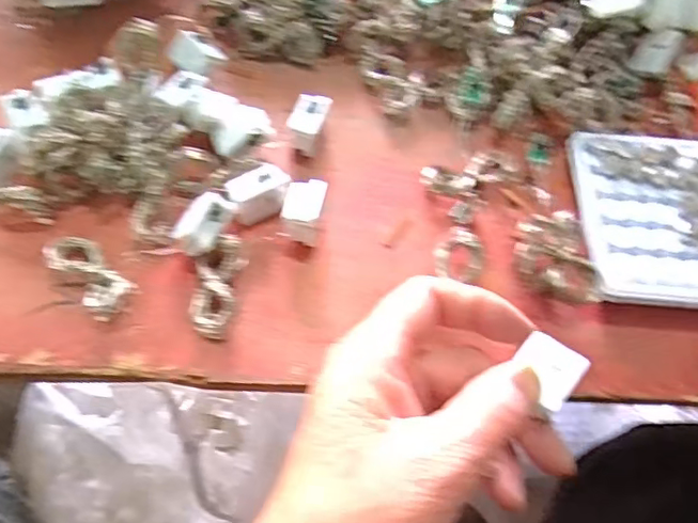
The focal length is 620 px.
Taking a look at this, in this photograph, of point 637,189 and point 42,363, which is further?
point 637,189

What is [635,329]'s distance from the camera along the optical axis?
0.30 meters

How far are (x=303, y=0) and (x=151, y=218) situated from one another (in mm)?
156

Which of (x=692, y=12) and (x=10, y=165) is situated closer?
(x=10, y=165)

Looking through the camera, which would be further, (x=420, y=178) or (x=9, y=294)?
(x=420, y=178)

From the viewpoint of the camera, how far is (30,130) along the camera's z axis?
0.29 metres

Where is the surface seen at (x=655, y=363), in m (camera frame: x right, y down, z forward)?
(0.138, 0.046, 0.289)

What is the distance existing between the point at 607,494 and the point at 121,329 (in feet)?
0.89

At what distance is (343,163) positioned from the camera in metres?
0.33

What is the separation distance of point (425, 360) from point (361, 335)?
36mm

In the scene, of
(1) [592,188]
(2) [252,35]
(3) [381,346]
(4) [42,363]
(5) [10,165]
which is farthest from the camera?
(2) [252,35]

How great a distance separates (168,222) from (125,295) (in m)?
0.04

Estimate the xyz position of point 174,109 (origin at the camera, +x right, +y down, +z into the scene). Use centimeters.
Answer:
(-8.8, -7.7, 30.7)

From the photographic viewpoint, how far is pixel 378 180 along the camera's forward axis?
32.0 centimetres

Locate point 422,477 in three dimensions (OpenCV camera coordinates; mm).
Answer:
(21, 61, 178)

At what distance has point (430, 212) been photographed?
31.2 cm

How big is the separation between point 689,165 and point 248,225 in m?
0.22

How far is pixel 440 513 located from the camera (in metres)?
0.18

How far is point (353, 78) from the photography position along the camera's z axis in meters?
0.36

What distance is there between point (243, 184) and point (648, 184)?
0.660 ft

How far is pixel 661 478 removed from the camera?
325 mm

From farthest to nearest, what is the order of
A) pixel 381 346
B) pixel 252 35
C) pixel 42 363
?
pixel 252 35
pixel 42 363
pixel 381 346

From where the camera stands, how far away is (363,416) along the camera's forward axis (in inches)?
7.49
